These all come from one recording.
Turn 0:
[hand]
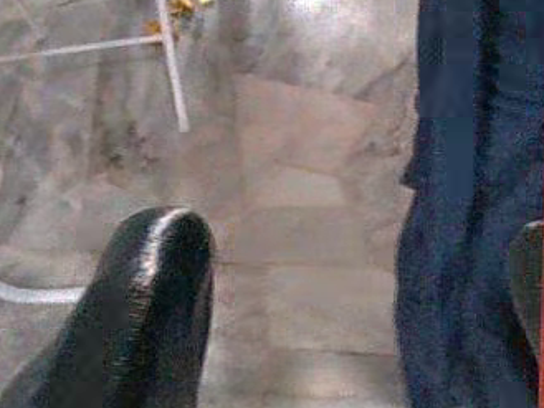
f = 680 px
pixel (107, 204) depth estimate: 1.2 m
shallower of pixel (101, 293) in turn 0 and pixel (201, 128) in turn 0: pixel (101, 293) in turn 0
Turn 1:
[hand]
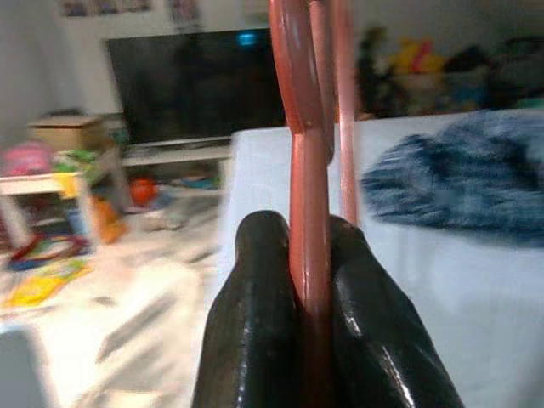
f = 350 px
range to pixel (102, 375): 1.1 m
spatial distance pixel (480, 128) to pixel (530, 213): 0.1 m
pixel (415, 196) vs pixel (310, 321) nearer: pixel (310, 321)
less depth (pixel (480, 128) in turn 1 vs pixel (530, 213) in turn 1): pixel (530, 213) in turn 1
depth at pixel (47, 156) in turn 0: 1.3 m
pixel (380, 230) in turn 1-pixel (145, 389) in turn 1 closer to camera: pixel (380, 230) in turn 1
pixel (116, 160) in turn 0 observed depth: 1.3 m
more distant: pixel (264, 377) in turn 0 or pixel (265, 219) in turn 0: pixel (265, 219) in turn 0
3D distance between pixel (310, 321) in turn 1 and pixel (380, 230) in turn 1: 0.3 m
